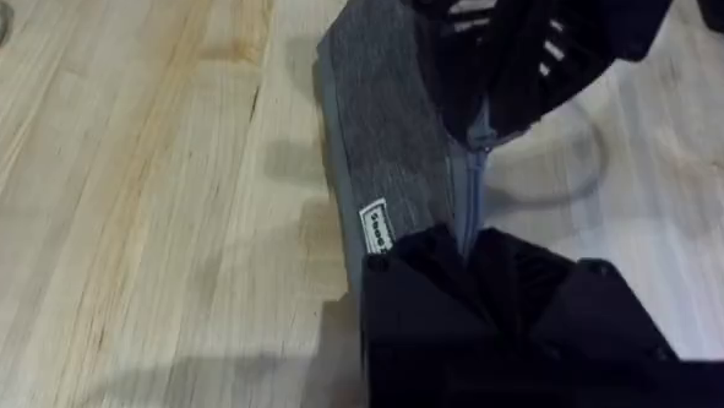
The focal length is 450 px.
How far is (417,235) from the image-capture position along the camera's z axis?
0.177 metres

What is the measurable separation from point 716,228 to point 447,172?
25.5 cm

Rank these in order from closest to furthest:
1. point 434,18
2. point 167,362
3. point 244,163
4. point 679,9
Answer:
1. point 434,18
2. point 167,362
3. point 244,163
4. point 679,9

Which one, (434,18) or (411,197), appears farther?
(411,197)

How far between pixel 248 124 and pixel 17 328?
17.7 centimetres

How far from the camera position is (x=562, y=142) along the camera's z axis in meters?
0.335

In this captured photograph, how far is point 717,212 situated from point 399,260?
297mm

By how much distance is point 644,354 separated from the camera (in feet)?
0.417

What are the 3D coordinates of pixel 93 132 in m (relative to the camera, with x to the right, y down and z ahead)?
(-0.176, -0.047, 0.289)

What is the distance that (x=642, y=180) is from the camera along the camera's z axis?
1.085 ft

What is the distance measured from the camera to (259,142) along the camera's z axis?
0.302m

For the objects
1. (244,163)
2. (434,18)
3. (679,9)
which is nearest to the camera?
(434,18)

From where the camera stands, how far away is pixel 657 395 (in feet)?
0.345

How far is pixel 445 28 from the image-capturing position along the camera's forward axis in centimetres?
16.3

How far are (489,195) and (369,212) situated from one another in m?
0.126

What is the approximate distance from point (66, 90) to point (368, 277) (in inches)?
10.69

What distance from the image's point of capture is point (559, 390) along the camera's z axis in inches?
4.22

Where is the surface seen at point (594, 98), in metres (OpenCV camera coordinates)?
(0.184, -0.083, 0.357)

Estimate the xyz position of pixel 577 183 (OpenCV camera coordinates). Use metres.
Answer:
(0.154, -0.015, 0.322)

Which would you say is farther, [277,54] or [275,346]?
[277,54]

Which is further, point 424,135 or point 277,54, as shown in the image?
point 277,54

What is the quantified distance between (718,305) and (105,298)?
382 mm

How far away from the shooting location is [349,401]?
9.64 inches
